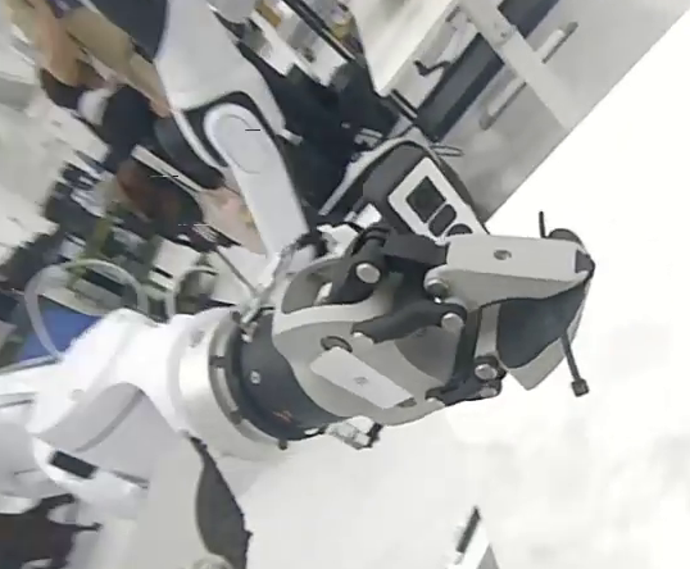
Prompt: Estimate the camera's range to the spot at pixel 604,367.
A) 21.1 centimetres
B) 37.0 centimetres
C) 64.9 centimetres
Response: B

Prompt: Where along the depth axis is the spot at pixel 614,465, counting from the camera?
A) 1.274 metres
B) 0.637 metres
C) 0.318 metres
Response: C

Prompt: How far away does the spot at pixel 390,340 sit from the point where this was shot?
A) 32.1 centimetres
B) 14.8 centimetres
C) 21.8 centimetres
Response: C

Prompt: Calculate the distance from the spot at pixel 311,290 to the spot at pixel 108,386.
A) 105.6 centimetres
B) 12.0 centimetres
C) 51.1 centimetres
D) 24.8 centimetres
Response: B

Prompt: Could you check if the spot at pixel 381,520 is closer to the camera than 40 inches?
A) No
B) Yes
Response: A

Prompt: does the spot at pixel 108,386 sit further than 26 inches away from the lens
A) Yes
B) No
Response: B

